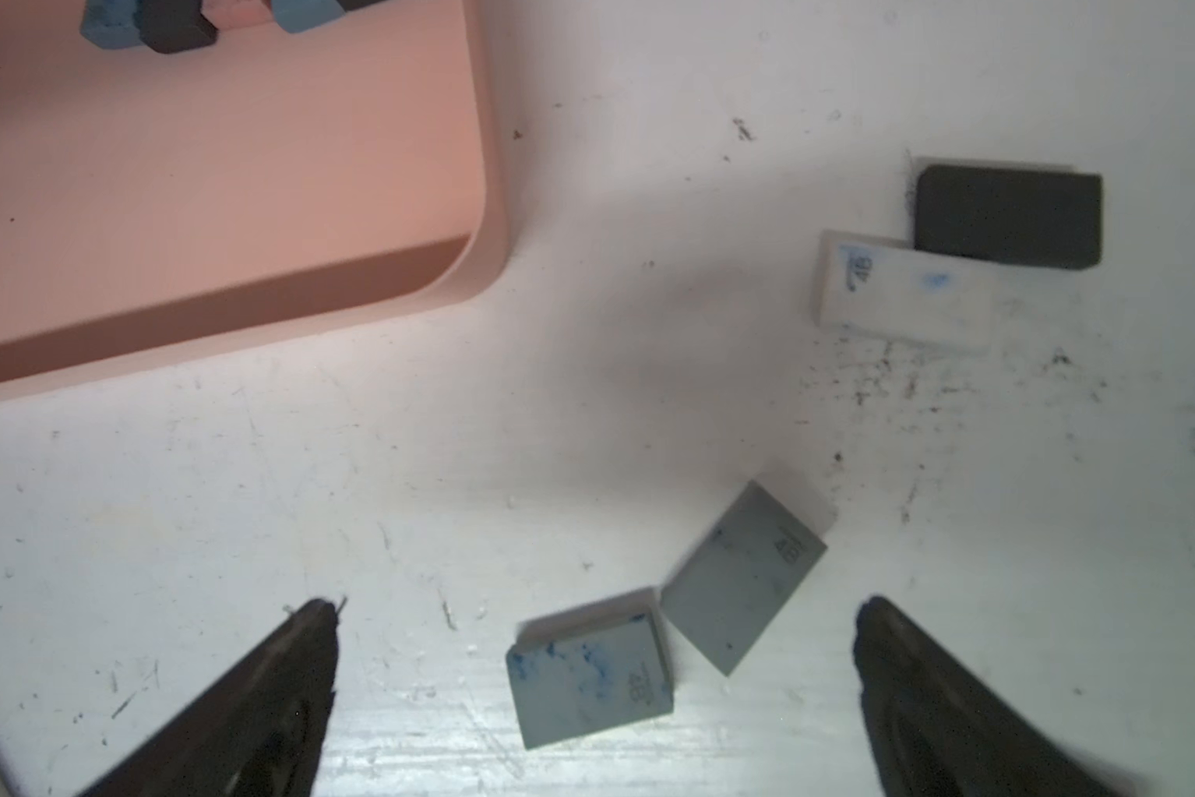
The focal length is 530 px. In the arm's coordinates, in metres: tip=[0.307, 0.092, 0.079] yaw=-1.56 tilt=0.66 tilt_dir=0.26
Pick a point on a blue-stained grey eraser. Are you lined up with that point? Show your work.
Blue-stained grey eraser: at (590, 678)
Spot straight below the gripper: (640, 547)
Error right in the image ≈ -0.013 m
Error up in the image ≈ -0.033 m
Image right, in the arm's axes = (cos(yaw), sin(yaw)) = (cos(-1.56), sin(-1.56)) = (0.011, -1.000)
Image up, in the arm's axes = (-sin(yaw), cos(yaw)) = (1.000, 0.011)
Move = error right * image right + error up * image up = -0.013 * (0.011, -1.000) + (-0.033) * (1.000, 0.011) = (-0.033, 0.013) m
New position = tip + move = (0.307, 0.092) + (-0.033, 0.013) = (0.274, 0.105) m
Distance to move = sqrt((-0.033)^2 + 0.013^2) = 0.035 m
Lined up (within 0.02 m)? 0.035 >= 0.02, so no
